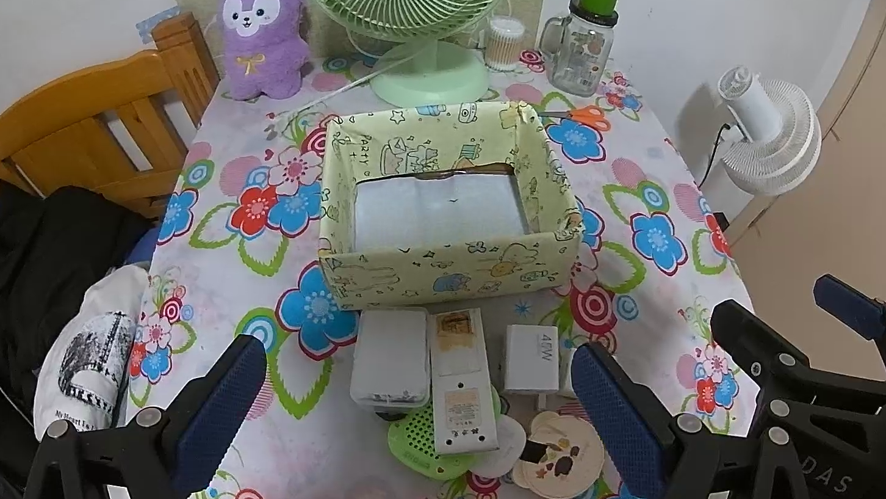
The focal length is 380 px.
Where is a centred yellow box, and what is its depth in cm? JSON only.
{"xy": [468, 137], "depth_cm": 36.1}
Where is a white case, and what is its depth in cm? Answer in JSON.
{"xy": [465, 424], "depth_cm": 23.6}
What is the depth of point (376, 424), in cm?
27.8
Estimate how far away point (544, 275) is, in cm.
30.0
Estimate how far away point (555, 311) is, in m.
0.329
